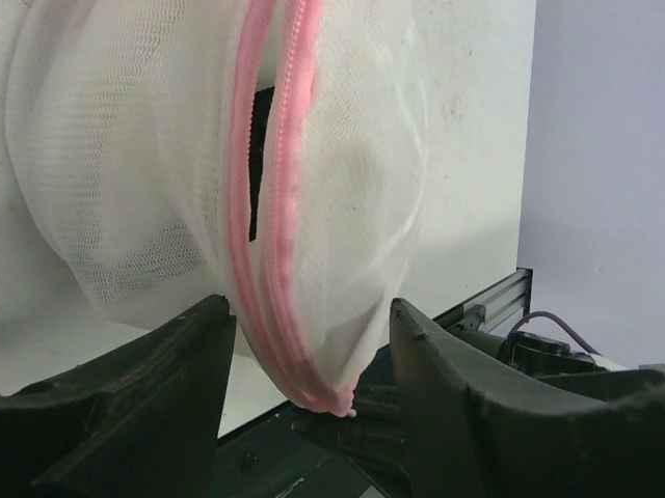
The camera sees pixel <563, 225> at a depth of sixty-nine centimetres.
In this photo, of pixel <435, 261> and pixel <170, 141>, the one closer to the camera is pixel <170, 141>.
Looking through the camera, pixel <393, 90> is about fourteen centimetres away.
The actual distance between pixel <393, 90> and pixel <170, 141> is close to seven centimetres.
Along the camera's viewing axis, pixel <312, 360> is thirteen centimetres out.
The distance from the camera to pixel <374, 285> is fourteen centimetres.
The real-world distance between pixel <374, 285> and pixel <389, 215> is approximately two centimetres.
